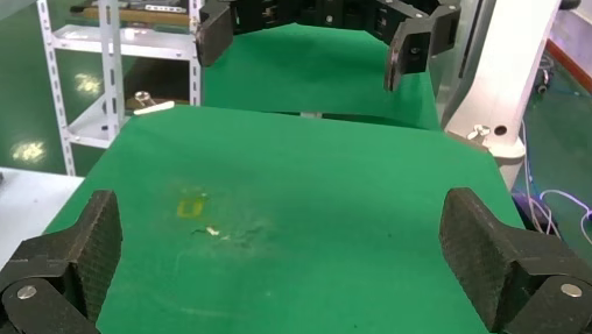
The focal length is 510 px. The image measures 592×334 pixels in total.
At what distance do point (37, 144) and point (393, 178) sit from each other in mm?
2040

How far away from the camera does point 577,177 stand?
8.637ft

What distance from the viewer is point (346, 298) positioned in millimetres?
556

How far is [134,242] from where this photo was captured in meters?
0.586

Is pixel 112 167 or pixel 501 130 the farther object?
pixel 501 130

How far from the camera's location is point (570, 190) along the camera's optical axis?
99.76 inches

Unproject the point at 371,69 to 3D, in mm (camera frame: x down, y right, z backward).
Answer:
(-265, 199, -1403)

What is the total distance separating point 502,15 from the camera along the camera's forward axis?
1.840 metres

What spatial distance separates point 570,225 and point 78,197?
2.212 m

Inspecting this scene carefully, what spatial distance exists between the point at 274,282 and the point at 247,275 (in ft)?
0.102

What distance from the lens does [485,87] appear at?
6.459 ft

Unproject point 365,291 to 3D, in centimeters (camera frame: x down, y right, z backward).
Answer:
(13.8, 7.5, -56.9)

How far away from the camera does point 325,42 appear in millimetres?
1355

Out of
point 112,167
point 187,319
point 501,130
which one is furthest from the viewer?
point 501,130

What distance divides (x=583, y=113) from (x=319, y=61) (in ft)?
8.240

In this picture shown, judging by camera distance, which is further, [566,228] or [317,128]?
[566,228]

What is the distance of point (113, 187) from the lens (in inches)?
26.40

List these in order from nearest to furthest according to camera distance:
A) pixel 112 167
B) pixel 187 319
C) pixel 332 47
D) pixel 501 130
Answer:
1. pixel 187 319
2. pixel 112 167
3. pixel 332 47
4. pixel 501 130

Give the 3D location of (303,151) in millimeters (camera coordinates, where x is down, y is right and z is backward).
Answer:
(-23, 9, -796)

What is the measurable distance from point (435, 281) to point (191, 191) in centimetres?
32.7

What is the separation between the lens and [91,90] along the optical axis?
2681 millimetres

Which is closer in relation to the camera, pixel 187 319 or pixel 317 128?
pixel 187 319

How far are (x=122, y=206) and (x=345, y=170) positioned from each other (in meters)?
0.326
